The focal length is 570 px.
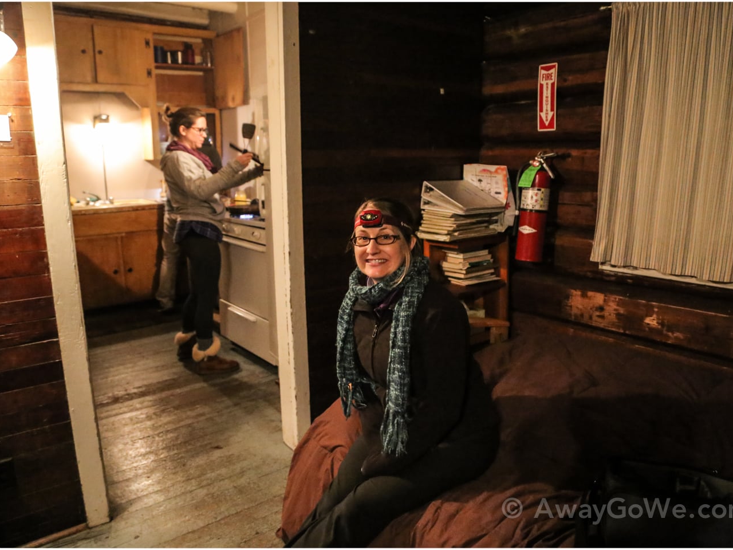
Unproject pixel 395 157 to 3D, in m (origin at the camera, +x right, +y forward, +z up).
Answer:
(0.15, 3.01, 0.62)

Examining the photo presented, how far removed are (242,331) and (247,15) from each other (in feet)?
8.87

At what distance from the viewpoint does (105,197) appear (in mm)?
5634

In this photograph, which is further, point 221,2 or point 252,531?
point 221,2

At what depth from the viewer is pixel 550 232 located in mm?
3134

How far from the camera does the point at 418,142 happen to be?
3089 mm

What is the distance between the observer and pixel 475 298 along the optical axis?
3291 millimetres

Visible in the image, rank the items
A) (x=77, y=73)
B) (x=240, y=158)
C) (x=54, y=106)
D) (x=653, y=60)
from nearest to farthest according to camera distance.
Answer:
(x=54, y=106), (x=653, y=60), (x=240, y=158), (x=77, y=73)

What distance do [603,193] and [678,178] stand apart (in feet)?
1.18

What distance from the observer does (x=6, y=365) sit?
7.03ft

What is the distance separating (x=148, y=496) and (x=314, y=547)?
1200mm

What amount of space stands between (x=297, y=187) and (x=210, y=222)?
141cm

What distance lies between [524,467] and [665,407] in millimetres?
650

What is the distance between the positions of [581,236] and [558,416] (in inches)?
48.5

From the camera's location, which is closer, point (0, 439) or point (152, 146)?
point (0, 439)

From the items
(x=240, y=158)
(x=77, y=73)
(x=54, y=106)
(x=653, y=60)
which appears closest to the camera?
(x=54, y=106)

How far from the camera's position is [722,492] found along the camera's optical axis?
5.18 ft

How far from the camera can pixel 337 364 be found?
1957 millimetres

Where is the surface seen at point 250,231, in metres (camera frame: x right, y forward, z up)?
(-0.79, 3.87, 0.30)

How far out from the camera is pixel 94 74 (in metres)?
5.09

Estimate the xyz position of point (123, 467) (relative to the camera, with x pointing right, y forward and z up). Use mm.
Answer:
(-1197, 2810, -947)

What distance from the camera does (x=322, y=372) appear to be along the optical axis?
292 centimetres

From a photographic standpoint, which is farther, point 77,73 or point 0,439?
point 77,73
